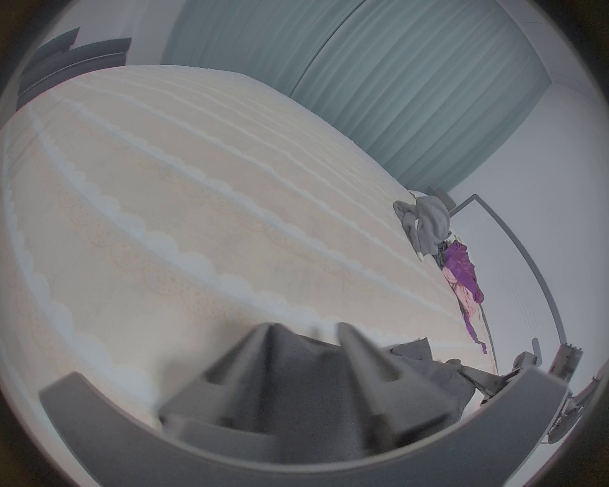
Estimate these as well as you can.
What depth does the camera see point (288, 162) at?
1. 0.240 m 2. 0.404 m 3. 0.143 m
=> 1
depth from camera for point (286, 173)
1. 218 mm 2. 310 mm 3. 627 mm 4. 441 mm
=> 1
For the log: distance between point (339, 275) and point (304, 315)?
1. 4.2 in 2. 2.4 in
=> 2
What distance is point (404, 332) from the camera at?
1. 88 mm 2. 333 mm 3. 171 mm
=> 3
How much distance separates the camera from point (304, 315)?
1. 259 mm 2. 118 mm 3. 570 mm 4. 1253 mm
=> 2
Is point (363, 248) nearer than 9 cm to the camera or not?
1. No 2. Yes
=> 1
